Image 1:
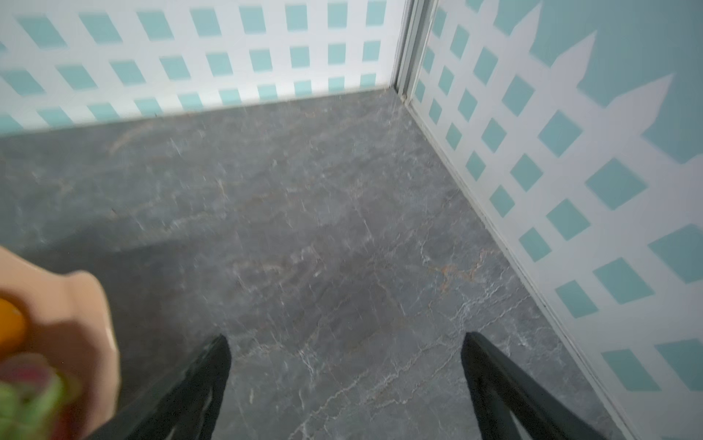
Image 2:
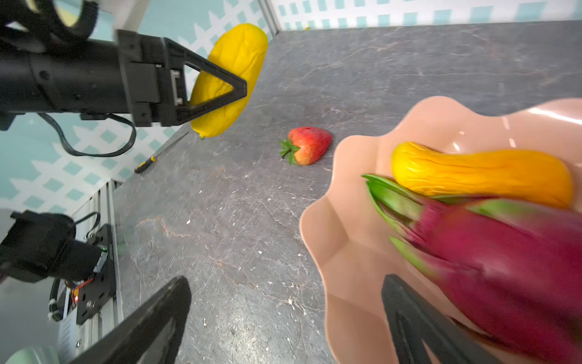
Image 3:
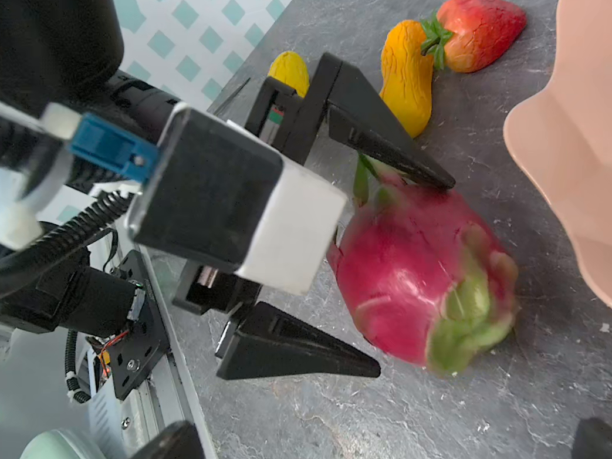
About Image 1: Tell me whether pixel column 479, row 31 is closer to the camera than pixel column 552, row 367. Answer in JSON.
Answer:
{"answer": false}
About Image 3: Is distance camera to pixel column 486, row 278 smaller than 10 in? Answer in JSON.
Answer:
{"answer": true}
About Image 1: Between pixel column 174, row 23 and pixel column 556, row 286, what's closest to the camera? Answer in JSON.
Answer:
{"answer": "pixel column 556, row 286"}
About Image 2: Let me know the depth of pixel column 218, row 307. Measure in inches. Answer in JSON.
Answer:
{"answer_in": 10.3}
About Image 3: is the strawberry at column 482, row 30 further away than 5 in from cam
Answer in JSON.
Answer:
{"answer": true}
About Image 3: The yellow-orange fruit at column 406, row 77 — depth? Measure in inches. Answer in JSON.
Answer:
{"answer_in": 12.3}
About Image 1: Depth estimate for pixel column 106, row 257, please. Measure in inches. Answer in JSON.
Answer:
{"answer_in": 9.4}
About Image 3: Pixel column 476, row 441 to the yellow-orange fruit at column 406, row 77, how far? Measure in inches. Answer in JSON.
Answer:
{"answer_in": 9.9}
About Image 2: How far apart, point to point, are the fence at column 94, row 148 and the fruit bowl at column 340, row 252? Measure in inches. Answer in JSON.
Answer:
{"answer_in": 28.3}
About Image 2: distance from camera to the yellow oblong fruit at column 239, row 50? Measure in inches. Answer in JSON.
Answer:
{"answer_in": 8.6}
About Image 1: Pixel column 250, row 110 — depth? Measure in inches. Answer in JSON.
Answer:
{"answer_in": 14.8}
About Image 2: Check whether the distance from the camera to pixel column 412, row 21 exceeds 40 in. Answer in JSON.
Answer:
{"answer": false}
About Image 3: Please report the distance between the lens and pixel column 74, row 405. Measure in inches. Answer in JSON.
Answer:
{"answer_in": 20.0}
